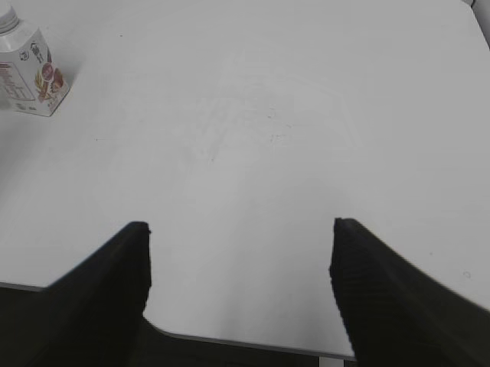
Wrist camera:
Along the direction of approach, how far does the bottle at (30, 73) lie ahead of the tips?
The bottle at (30, 73) is 31.4 centimetres ahead.
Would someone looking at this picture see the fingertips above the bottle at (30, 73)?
No.
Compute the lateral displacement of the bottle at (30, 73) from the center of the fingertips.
That's 22.0 centimetres left.
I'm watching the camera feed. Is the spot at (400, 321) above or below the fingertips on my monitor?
The spot at (400, 321) appears below the fingertips in the shot.
